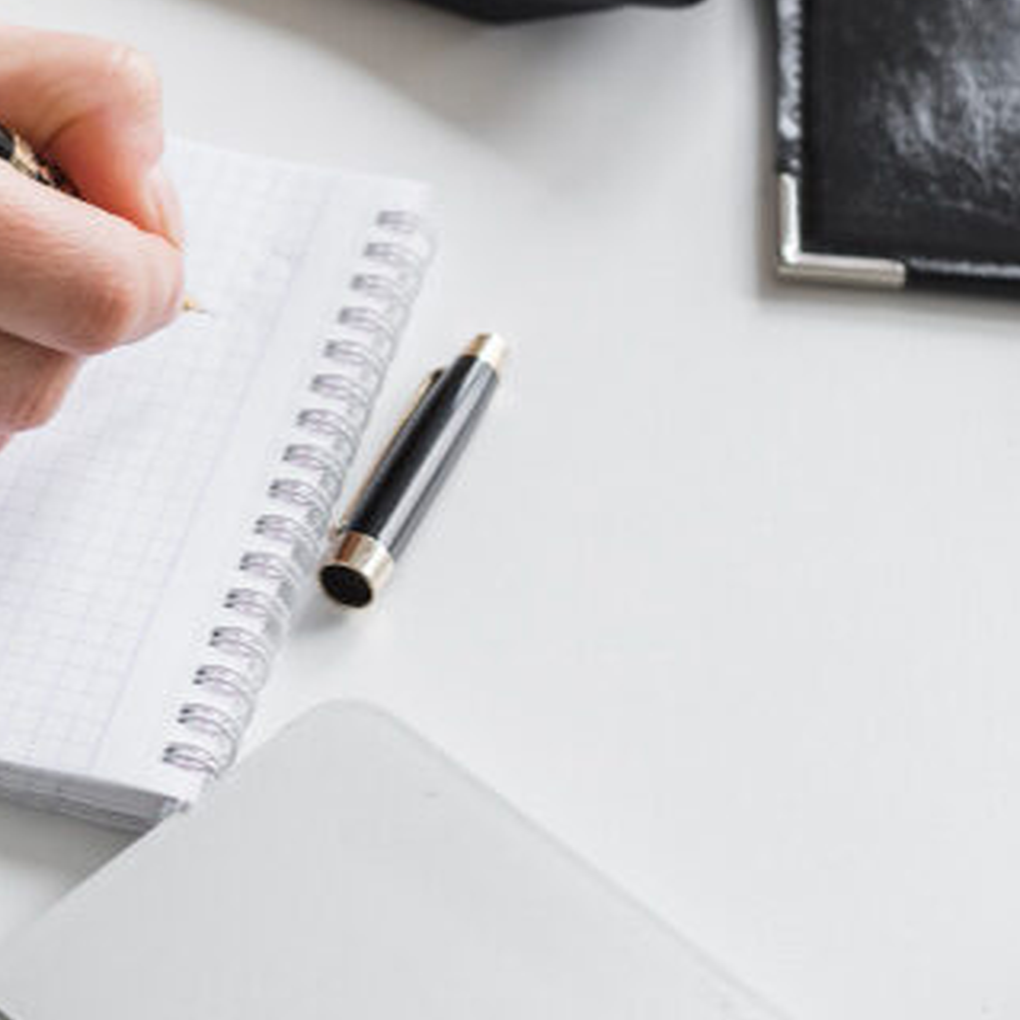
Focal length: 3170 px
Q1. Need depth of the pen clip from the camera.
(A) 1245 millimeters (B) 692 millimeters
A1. B

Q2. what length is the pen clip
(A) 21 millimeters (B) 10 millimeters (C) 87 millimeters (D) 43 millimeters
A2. D

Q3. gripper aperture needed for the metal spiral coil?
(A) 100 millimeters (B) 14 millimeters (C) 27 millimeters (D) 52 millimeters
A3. B

